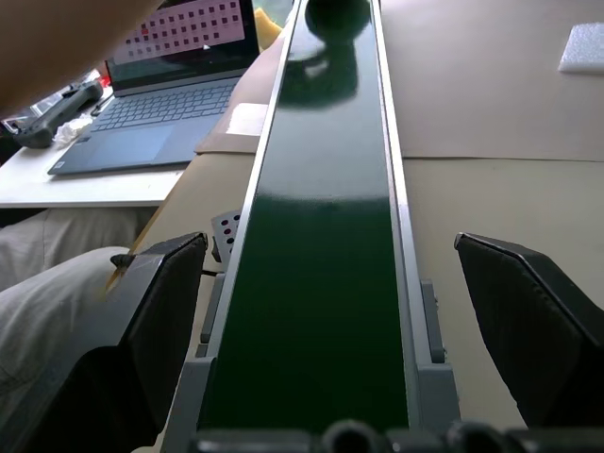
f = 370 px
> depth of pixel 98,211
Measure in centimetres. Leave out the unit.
53.2
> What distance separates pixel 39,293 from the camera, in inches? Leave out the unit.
17.6
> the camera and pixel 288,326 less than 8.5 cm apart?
no
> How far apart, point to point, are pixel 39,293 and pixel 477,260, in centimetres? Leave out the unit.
51.2
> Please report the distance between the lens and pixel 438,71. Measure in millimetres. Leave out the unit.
400
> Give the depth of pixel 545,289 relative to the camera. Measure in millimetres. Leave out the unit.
69
